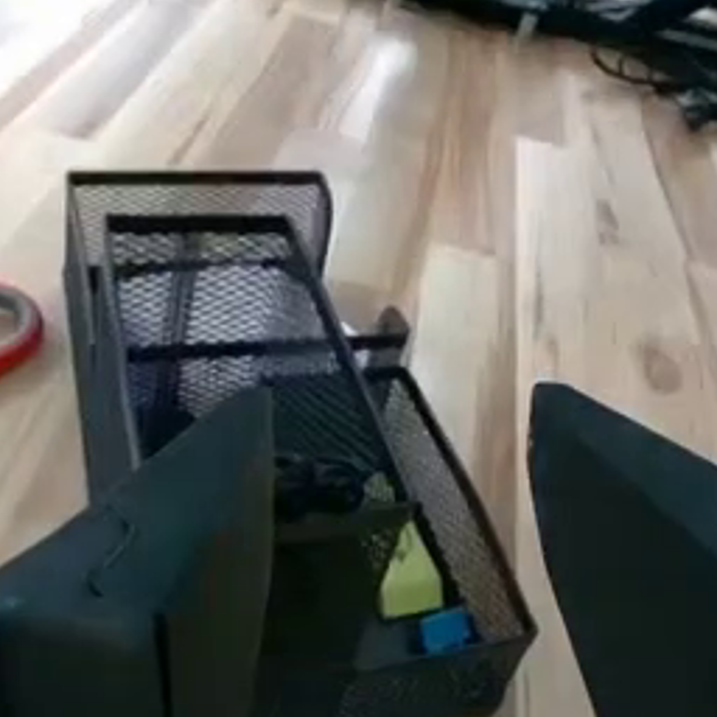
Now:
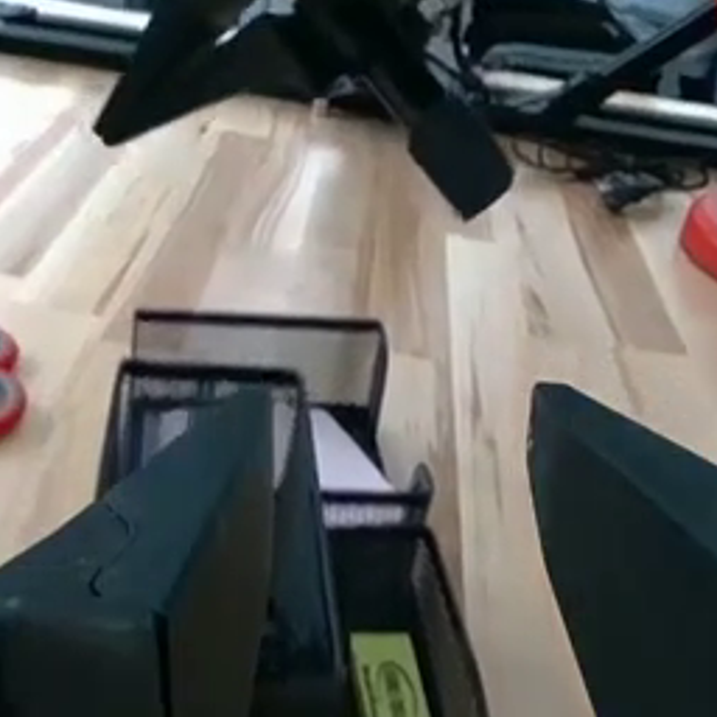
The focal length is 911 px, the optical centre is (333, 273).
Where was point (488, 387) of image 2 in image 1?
[553, 291]
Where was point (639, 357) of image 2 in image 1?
[711, 275]
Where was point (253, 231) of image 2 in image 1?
[321, 114]
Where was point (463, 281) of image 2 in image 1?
[532, 184]
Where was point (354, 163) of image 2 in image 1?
[427, 57]
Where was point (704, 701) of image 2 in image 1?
on the gripper
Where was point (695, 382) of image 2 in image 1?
out of view
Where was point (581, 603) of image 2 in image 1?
on the gripper
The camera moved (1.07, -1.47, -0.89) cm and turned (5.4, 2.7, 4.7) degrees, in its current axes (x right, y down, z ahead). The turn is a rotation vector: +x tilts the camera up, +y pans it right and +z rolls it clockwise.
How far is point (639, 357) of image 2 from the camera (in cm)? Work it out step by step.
In image 1: (711, 275)
Lens distortion: small
With the camera's turn undone = (711, 275) rotated by (-5.4, -2.7, -4.7) degrees = (665, 331)
Disparity in x = 665 - 639 = 26 px
Pixels from centre = 665 - 333 = 332 px
Depth = (focal length * move right - pixels from centre * move ahead) / disparity = (911 * 1.07 - 332 * (-0.89)) / 26 = (974.77 - (-295.48)) / 26 = 1270.25 / 26 = 48.9 cm
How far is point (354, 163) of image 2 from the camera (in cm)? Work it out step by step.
In image 1: (427, 57)
Lens distortion: small
With the camera's turn undone = (427, 57) rotated by (-5.4, -2.7, -4.7) degrees = (368, 141)
Disparity in y = 141 - 163 = -22 px
Pixels from centre = 141 - 273 = -132 px
Depth = (focal length * move down - pixels from centre * move ahead) / disparity = (911 * (-1.47) - (-132) * (-0.89)) / (-22) = (-1339.17 - 117.48) / (-22) = -1456.65 / (-22) = 66.2 cm
